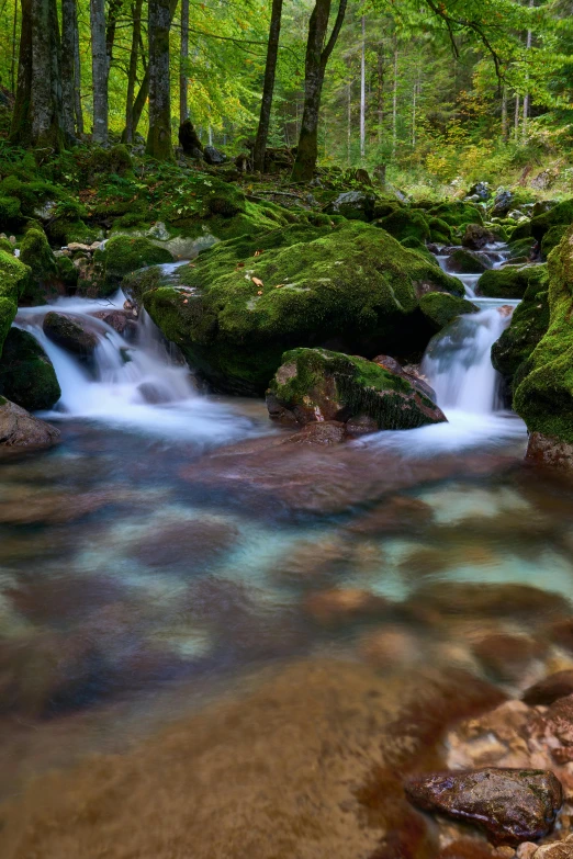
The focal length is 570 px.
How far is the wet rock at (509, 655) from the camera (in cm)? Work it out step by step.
Edges: (472, 649), (547, 649)
Actual size ≈ 32.9 cm
Apparent size = 547 - 472 = 75 px
Depth = focal length × actual size / apparent size = 570 × 32.9 / 75 = 250.0 cm
